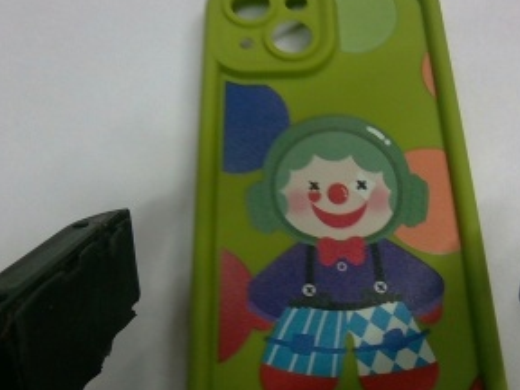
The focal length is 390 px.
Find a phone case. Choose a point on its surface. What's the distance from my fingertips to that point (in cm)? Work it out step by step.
Where the fingertips would meet: at (325, 237), depth ≈ 11.4 cm
Phone case: at (343, 327), depth ≈ 9.8 cm
Ahead = object depth - fingertip depth = 9.8 - 11.4 = -1.6 cm
Right of the fingertips ≈ 0.3 cm
Down from the fingertips ≈ 2.1 cm
Straight-line distance = sqrt(ahead^2 + right^2 + down^2) = sqrt((-1.6)^2 + 0.3^2 + 2.1^2) = 2.7 cm
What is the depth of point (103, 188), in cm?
11.9
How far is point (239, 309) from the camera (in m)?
0.100
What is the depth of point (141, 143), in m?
0.123
